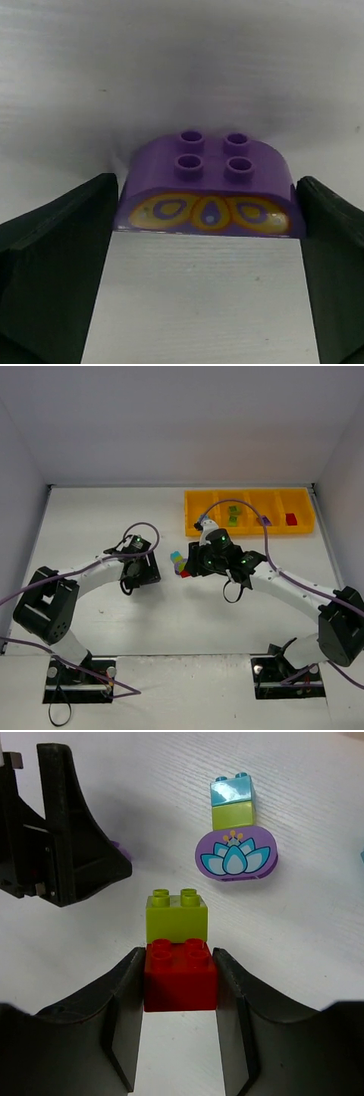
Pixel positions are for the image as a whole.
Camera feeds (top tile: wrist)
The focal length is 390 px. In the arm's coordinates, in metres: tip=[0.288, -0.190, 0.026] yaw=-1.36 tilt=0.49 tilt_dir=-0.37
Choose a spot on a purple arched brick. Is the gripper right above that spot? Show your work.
Purple arched brick: at (209, 178)
Spot straight below the gripper: (203, 183)
Gap right in the image ≈ -0.003 m
Gap up in the image ≈ 0.017 m
Image right, in the arm's axes = (cos(yaw), sin(yaw)) = (cos(-1.36), sin(-1.36)) = (0.209, -0.978)
Image up, in the arm's axes = (-sin(yaw), cos(yaw)) = (0.978, 0.209)
Move = gap right * image right + gap up * image up = -0.003 * (0.209, -0.978) + 0.017 * (0.978, 0.209) = (0.016, 0.006) m
Target = tip + move = (0.288, -0.190) + (0.016, 0.006) = (0.304, -0.184) m
Length of the move = sqrt(0.016^2 + 0.006^2) = 0.017 m
Lined up (within 0.02 m)? 0.017 < 0.02, so yes
